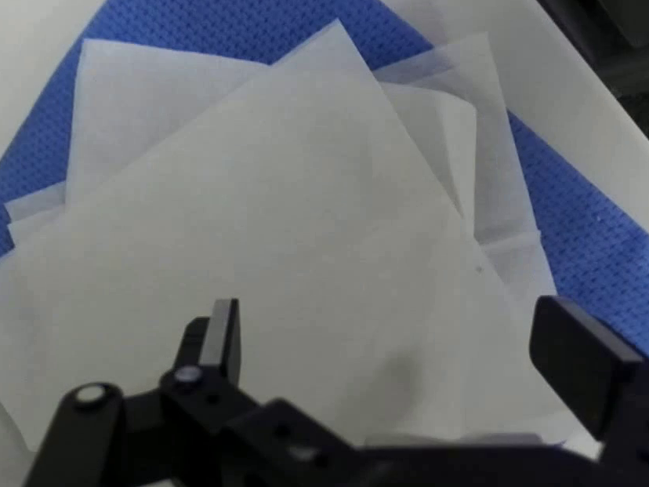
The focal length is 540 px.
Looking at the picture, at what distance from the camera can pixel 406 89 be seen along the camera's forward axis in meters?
0.196

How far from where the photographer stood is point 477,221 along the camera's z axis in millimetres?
206

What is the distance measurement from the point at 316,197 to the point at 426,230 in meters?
0.043

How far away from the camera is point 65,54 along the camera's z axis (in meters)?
0.209

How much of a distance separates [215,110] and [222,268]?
6.2cm

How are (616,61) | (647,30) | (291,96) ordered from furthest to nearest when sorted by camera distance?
1. (647,30)
2. (616,61)
3. (291,96)

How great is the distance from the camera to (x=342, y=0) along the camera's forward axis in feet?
0.648

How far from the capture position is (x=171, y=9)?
0.654 feet

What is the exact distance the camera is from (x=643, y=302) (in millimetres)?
212

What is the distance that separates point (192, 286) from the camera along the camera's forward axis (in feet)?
0.703

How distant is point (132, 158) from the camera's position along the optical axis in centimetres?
20.5

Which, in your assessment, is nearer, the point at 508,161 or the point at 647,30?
the point at 508,161

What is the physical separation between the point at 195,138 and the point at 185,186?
0.019 metres

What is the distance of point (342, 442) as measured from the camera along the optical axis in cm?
8.7

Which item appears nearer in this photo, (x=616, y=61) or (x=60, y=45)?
(x=60, y=45)

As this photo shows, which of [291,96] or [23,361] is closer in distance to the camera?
[291,96]

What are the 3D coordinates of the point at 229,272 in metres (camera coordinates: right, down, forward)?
(-0.038, 0.012, 0.213)

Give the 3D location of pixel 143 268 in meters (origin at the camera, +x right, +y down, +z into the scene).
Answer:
(-0.074, 0.010, 0.212)

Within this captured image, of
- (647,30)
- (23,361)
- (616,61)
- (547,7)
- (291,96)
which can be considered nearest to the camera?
(291,96)

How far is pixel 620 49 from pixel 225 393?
1.083m

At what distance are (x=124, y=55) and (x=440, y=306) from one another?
0.154 metres

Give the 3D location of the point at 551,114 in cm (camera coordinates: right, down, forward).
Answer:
(8.4, -4.8, 21.0)

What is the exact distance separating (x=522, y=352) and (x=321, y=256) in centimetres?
8.5
